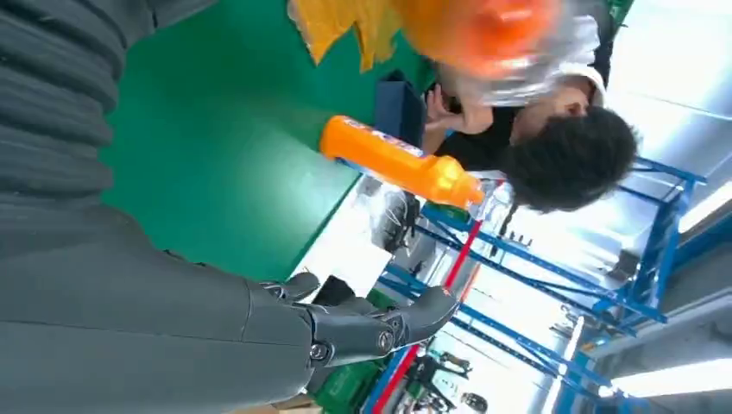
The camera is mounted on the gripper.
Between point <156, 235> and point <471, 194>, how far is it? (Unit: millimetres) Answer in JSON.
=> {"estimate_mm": 428}
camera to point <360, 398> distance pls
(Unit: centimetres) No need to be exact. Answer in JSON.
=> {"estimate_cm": 243}
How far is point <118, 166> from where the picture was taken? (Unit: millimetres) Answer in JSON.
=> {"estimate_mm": 356}
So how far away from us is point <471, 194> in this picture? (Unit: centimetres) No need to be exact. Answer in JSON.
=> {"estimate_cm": 57}
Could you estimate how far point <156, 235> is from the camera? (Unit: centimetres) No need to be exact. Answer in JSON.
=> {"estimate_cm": 43}
